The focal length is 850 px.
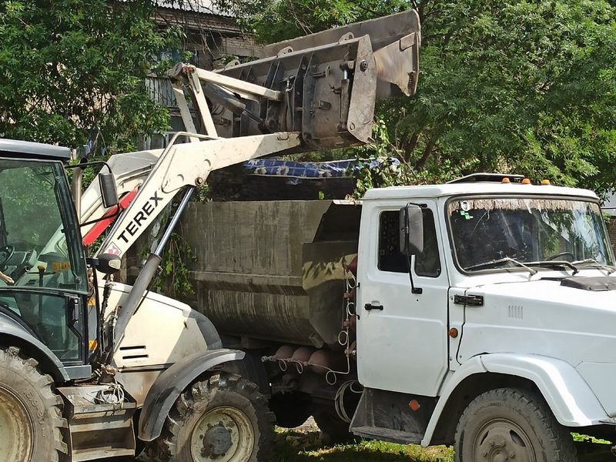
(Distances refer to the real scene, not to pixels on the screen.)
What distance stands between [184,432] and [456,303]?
2.46 metres

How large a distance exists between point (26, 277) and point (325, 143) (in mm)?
3111

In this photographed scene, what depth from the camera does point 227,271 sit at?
7949 mm

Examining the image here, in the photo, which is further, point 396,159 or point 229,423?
point 396,159

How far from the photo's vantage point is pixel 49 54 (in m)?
11.0

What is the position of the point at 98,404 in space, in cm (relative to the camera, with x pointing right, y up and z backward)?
(-158, -131, -639)

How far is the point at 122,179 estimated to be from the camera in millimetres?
7512

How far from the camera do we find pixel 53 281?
6059 mm

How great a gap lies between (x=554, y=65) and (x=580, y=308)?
7.29 m

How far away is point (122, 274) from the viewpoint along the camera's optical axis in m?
7.99

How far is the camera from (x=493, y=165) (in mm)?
12852

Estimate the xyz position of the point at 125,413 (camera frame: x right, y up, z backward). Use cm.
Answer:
(-143, -143, -663)

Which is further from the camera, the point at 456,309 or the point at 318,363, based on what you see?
the point at 318,363

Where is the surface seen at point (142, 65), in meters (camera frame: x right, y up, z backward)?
(-2.35, 2.34, -12.02)

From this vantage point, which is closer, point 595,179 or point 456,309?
point 456,309

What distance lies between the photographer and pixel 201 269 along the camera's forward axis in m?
8.20

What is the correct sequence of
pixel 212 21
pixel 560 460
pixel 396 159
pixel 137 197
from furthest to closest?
1. pixel 212 21
2. pixel 396 159
3. pixel 137 197
4. pixel 560 460

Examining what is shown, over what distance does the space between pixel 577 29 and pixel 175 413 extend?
8630 mm

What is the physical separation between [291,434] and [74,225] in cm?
409

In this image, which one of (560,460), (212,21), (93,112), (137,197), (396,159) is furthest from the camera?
(212,21)

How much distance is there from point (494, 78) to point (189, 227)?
19.8 ft

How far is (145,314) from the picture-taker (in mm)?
7164

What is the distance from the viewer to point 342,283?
738 cm
